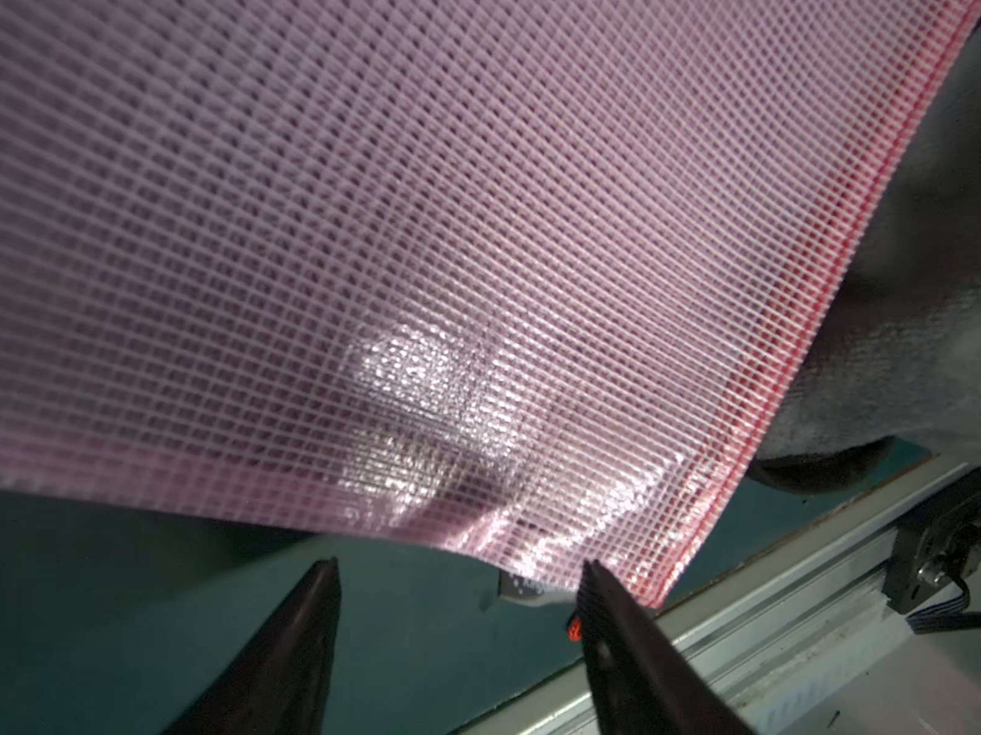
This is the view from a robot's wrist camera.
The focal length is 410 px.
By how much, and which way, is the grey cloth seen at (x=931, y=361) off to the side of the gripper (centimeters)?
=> The lateral move that lines the hand up with the grey cloth seen at (x=931, y=361) is 12.6 centimeters right.
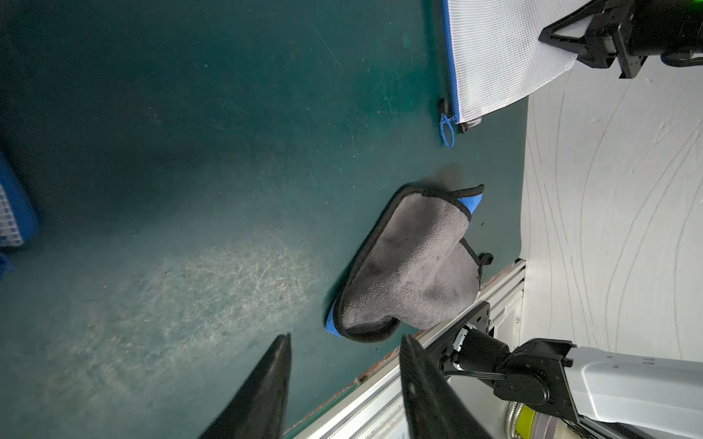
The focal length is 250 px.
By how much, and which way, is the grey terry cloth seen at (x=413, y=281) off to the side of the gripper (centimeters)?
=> The lateral move that lines the hand up with the grey terry cloth seen at (x=413, y=281) is 6.6 centimeters right.
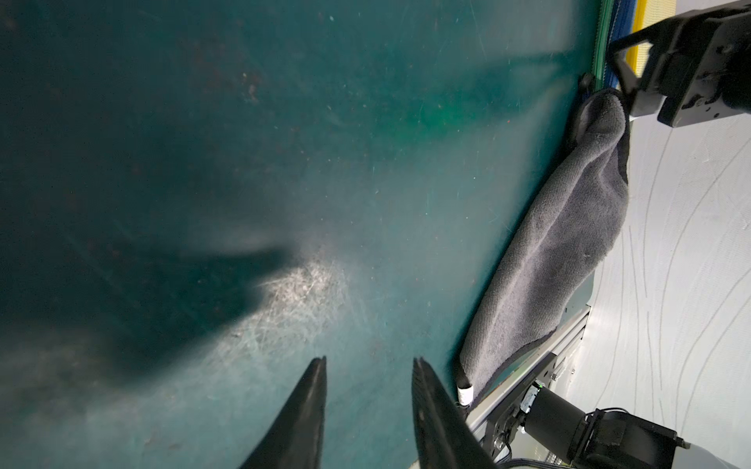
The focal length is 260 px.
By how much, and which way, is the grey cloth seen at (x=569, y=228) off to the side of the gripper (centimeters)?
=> The lateral move that lines the hand up with the grey cloth seen at (x=569, y=228) is 20.2 centimeters right.
